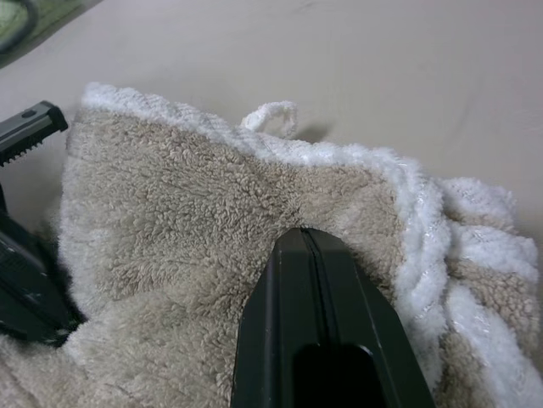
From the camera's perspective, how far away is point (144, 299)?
90 millimetres

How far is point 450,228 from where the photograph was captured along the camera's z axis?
0.279 ft

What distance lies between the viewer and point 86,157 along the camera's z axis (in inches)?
4.15

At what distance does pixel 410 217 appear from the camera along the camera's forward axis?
0.09 m

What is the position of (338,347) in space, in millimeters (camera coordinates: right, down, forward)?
(13, 26, 60)

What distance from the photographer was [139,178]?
0.10 metres

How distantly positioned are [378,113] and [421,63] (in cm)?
4.5

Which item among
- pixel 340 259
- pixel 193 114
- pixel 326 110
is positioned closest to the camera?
pixel 340 259

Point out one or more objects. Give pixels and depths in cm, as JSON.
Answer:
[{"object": "white corded edging", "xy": [407, 221], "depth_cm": 8.7}]

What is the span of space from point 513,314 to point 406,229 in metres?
0.03

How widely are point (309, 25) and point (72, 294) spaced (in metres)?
0.22

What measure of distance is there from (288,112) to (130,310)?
3.52 inches

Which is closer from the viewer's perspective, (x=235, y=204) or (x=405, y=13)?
(x=235, y=204)

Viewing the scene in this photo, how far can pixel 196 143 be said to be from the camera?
103mm

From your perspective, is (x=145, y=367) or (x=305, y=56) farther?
(x=305, y=56)

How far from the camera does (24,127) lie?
146 mm

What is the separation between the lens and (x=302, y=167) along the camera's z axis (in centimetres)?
10.4

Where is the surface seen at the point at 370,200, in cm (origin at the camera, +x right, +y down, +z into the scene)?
(2.9, -0.1, 9.4)
